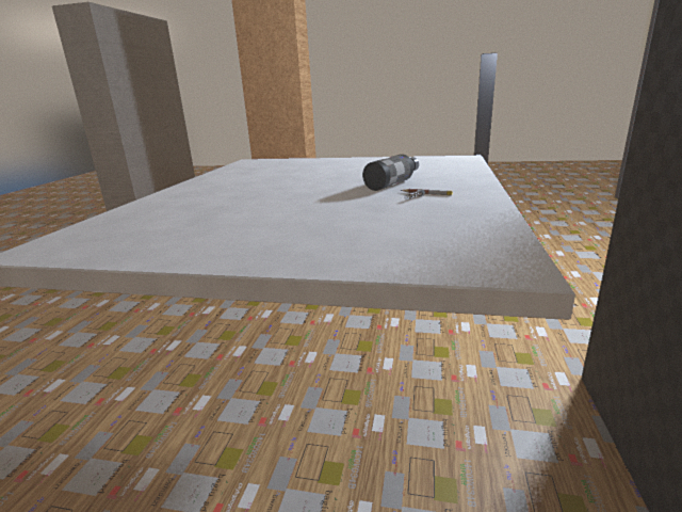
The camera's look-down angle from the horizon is 22°.
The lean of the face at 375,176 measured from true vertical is 0°.
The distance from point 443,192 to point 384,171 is 11.5 cm.
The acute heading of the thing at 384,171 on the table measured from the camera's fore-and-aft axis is 40°.
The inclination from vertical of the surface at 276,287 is 0°.
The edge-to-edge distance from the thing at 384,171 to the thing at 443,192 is 2.8 cm.
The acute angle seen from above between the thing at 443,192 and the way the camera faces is 64°.
